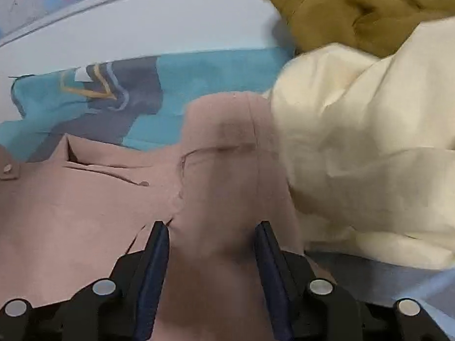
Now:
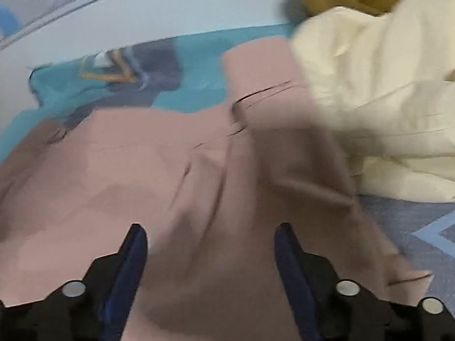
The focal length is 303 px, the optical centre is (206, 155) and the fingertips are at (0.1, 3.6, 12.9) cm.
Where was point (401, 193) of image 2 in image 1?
[384, 256]
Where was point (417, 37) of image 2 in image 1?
[421, 88]
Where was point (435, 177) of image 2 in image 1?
[423, 244]
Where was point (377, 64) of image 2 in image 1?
[372, 119]
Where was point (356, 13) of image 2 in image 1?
[352, 52]
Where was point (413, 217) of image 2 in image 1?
[394, 281]
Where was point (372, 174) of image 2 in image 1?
[354, 238]
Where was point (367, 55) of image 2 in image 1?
[362, 106]
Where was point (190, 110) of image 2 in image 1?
[165, 142]
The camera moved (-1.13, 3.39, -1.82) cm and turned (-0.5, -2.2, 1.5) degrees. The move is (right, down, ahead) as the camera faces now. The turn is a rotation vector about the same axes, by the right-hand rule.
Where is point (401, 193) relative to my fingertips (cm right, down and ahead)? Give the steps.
Same point in image 1: (384, 256)
Lens distortion: too large to triangulate
Depth by eye ≈ 17.7 cm
Right of the camera ≈ 13.5 cm
Down from the camera ≈ 2.6 cm
Offset = (right, down, depth) − fingertips = (13.5, 2.6, 17.7) − (0.1, 3.6, 12.9) = (13.4, -1.0, 4.8) cm
Is that point where the fingertips would close? no
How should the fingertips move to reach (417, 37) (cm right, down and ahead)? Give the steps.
Same point in image 1: (421, 88)
Lens distortion: too large to triangulate
Depth by eye ≈ 14.3 cm
Right of the camera ≈ 13.0 cm
Down from the camera ≈ -7.3 cm
Offset = (right, down, depth) − fingertips = (13.0, -7.3, 14.3) − (0.1, 3.6, 12.9) = (12.9, -10.9, 1.4) cm
Is that point where the fingertips would close? no
